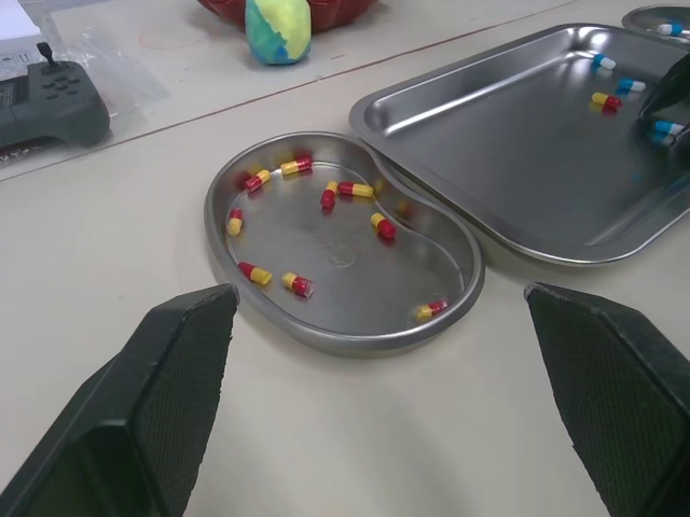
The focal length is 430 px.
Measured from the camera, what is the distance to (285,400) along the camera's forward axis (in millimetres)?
174

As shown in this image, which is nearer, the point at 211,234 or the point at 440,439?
the point at 440,439

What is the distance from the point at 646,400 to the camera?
2.47 inches

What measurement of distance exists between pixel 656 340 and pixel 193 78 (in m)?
0.436

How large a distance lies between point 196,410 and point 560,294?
0.246 feet

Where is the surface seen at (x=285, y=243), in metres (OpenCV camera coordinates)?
(-0.036, -0.010, 0.248)

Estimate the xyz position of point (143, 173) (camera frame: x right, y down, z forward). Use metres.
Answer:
(-0.143, -0.062, 0.296)

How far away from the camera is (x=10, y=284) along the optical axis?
226 millimetres

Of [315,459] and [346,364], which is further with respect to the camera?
[346,364]

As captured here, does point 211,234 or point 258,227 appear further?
point 258,227

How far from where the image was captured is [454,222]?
0.720 feet

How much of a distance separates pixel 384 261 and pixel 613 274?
0.116m

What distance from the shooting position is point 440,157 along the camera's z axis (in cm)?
29.9

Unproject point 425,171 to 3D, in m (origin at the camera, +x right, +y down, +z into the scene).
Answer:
(0.047, -0.054, 0.252)

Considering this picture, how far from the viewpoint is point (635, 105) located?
34.0 cm

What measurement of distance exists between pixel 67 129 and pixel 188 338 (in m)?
0.309

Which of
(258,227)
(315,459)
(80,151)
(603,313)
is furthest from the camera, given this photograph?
(80,151)

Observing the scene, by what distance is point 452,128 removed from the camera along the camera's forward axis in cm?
32.6

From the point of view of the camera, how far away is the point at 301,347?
0.192 meters

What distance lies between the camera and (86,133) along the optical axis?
312 mm

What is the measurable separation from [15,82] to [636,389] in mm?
438

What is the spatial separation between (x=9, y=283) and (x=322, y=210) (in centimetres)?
17.9

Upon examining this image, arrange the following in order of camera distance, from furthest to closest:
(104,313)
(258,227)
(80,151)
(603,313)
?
1. (80,151)
2. (258,227)
3. (104,313)
4. (603,313)
